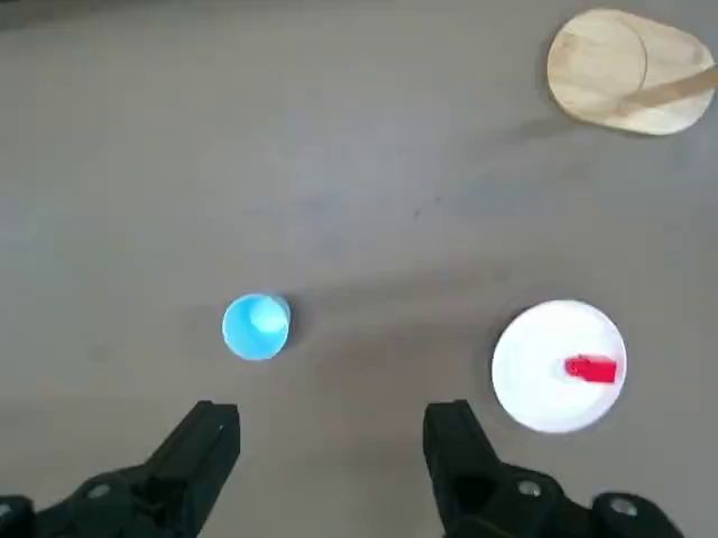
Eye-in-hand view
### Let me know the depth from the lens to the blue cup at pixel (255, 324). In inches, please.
That's 22.7 in.

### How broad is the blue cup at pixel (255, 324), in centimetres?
Somewhere near 8.3 cm.

